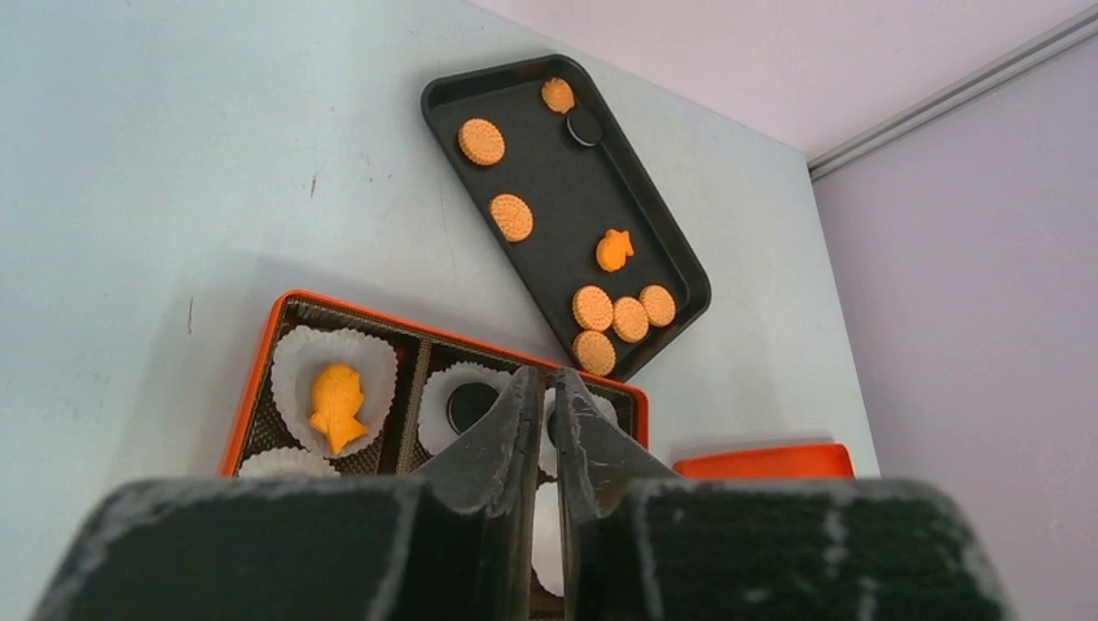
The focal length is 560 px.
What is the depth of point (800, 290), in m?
0.817
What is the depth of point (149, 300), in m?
0.365
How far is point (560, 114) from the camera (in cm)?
63.4
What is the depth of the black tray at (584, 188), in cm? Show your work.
Physical size ≈ 34.2 cm
Opposite edges: (489, 68), (658, 350)
Size in the image = √((658 - 489)² + (350 - 68)²) = 329 px
Depth = focal length · physical size / size in the image = 560 · 34.2 / 329 = 58.2 cm
